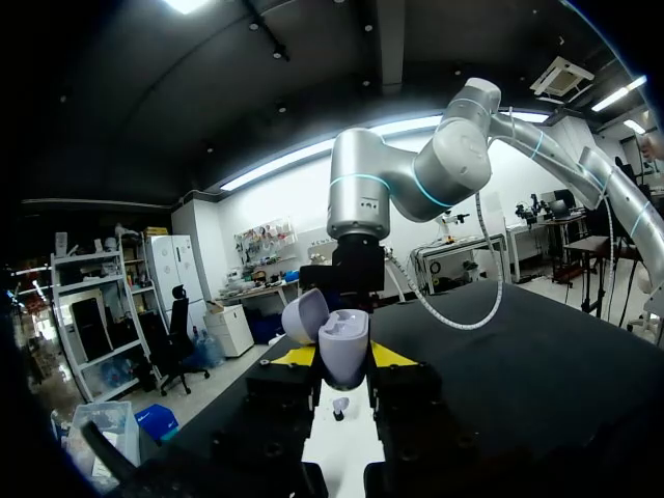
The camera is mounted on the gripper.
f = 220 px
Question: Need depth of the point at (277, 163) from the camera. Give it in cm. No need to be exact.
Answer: 286

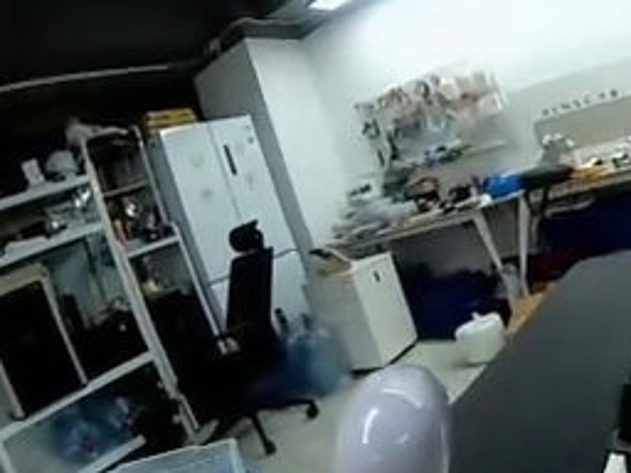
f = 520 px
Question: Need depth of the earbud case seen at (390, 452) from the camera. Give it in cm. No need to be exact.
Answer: 9

